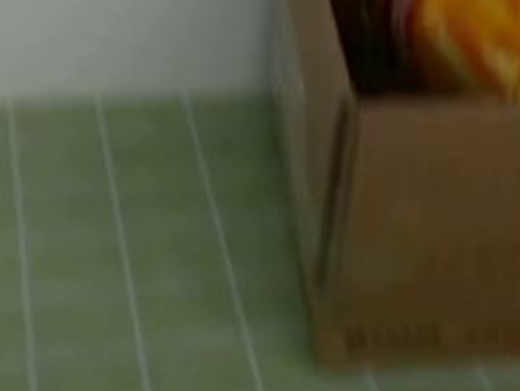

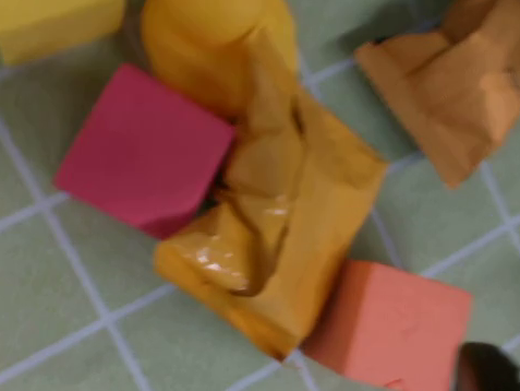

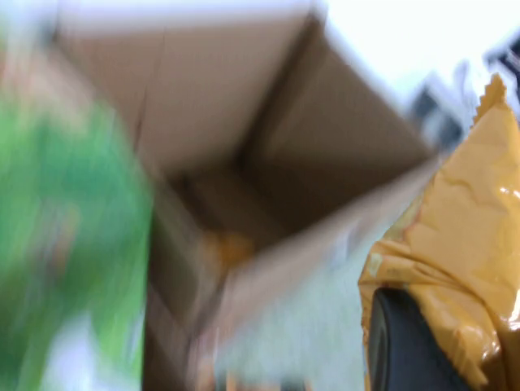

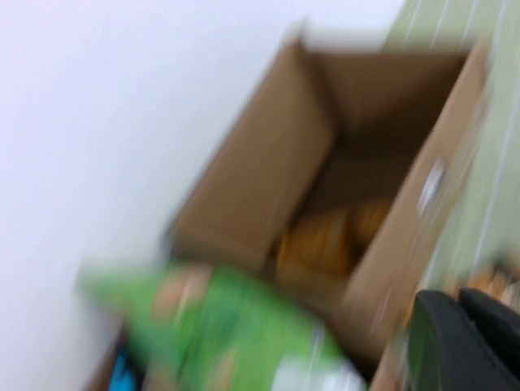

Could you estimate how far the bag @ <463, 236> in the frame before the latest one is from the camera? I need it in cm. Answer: Looks like 9.8 centimeters.
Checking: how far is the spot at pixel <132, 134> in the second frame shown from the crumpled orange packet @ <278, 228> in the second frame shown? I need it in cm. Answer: roughly 4.7 centimeters
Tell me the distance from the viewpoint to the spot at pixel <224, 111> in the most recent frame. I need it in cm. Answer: Roughly 47.1 centimeters from the viewpoint.
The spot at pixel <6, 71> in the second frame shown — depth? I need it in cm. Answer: About 20.8 centimeters.
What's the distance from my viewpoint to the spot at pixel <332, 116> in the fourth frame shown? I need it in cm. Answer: Roughly 59.4 centimeters from the viewpoint.
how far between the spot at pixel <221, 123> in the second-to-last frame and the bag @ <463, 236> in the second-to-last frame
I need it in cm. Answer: ~45.2 centimeters
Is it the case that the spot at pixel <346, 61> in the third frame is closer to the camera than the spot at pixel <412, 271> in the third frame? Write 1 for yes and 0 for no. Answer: 0
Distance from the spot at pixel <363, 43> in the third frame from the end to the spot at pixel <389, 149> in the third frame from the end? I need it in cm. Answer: That's roughly 4.0 centimeters.
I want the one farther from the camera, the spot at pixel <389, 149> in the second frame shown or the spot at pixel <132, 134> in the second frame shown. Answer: The spot at pixel <389, 149> in the second frame shown is further.
